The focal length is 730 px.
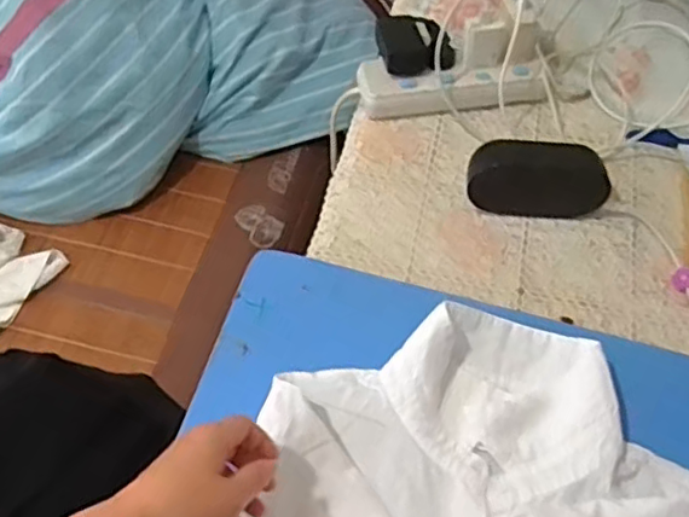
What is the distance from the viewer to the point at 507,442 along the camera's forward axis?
59.2 cm

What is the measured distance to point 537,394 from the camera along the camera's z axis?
1.981 ft

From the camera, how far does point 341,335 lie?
677 mm

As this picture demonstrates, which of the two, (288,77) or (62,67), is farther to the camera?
(288,77)

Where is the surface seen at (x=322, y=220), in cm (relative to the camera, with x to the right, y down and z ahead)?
(-2.3, -3.9, 75.3)

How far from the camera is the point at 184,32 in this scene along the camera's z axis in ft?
3.638

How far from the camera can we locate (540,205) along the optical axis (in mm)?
736

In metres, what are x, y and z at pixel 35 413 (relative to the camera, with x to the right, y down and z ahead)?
(-0.319, 0.160, 0.754)

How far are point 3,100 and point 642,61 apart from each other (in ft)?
2.737

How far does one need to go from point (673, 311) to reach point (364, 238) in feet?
1.002

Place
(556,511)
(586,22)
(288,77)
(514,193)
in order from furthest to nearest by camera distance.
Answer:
1. (288,77)
2. (586,22)
3. (514,193)
4. (556,511)

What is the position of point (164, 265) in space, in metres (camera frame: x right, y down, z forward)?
(-0.274, 0.010, 1.114)

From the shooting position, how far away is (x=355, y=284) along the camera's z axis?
698mm

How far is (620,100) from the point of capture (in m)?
0.834

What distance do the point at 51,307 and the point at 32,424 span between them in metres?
0.352

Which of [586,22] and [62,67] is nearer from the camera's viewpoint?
[586,22]

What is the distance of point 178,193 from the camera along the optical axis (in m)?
1.176

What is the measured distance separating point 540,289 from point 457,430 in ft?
0.603

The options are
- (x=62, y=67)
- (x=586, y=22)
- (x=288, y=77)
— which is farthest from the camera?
(x=288, y=77)

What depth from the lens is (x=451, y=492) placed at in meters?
0.576

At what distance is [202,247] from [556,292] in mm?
595

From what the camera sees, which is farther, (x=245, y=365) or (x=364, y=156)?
(x=364, y=156)

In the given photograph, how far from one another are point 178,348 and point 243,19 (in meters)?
0.529
